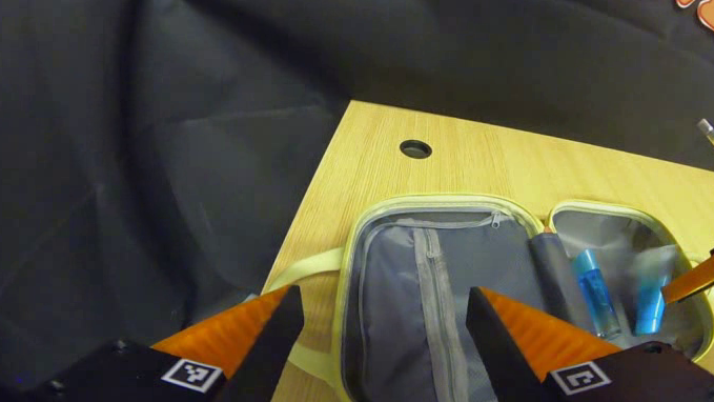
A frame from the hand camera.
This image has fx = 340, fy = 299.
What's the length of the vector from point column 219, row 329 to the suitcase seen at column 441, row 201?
31.1 centimeters
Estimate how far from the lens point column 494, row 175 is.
52.1 centimeters
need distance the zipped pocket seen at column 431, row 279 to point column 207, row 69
56.3 centimeters
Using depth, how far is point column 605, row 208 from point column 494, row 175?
19.7 centimeters
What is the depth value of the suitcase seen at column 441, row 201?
38.1 centimeters
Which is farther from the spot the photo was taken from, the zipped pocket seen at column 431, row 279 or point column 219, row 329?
the zipped pocket seen at column 431, row 279
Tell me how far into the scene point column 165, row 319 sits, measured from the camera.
77.3 centimeters
